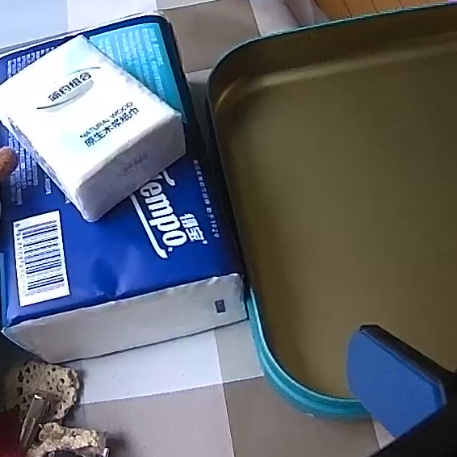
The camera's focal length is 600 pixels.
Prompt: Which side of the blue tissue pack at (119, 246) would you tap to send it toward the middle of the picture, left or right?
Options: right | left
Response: left

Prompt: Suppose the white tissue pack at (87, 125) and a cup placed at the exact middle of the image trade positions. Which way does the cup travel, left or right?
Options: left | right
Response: left

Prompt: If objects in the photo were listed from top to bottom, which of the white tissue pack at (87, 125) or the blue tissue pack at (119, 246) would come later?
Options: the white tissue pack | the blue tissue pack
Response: the blue tissue pack

